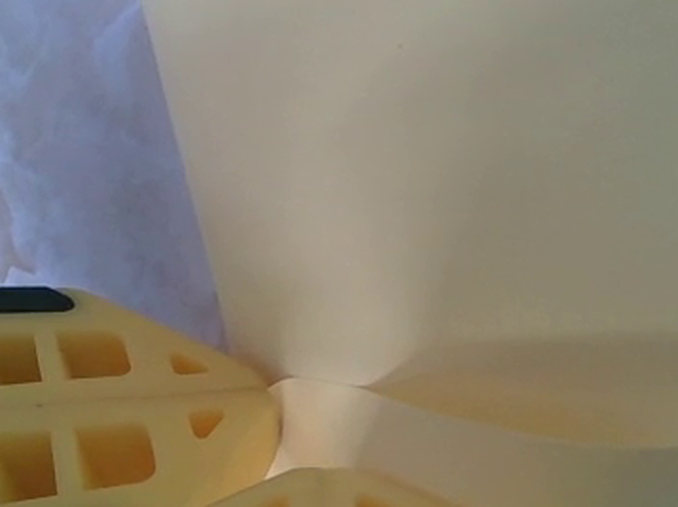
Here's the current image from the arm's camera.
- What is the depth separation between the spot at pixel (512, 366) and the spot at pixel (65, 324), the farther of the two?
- Close to 2.3 cm.
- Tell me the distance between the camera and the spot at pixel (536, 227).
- That's 8.0 cm.
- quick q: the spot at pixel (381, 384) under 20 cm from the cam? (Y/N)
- Y
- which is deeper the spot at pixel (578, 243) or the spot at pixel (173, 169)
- Looks like the spot at pixel (173, 169).
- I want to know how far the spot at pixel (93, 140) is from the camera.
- It's roughly 14.6 cm from the lens.
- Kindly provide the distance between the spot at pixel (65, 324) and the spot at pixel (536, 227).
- That's roughly 7.1 cm.
